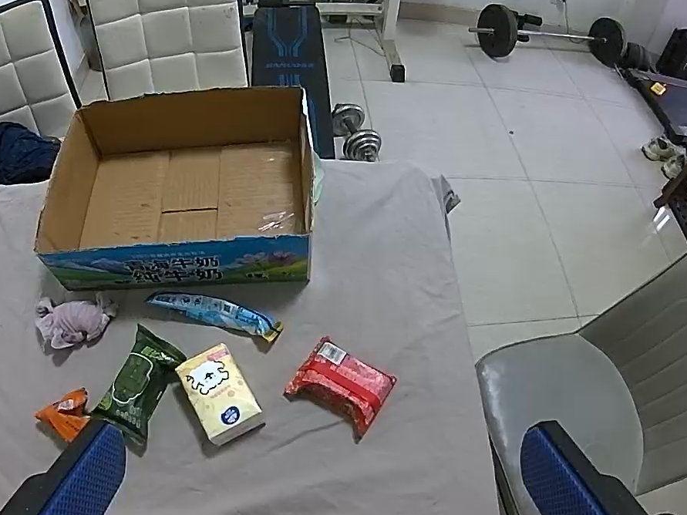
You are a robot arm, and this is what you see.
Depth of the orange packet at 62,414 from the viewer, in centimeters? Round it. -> 44
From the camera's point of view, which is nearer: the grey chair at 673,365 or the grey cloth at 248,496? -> grey cloth
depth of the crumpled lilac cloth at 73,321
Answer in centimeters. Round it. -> 51
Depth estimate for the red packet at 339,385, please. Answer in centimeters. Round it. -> 50
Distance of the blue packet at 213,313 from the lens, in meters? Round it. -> 0.55
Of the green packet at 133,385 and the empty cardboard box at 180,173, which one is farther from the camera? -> empty cardboard box
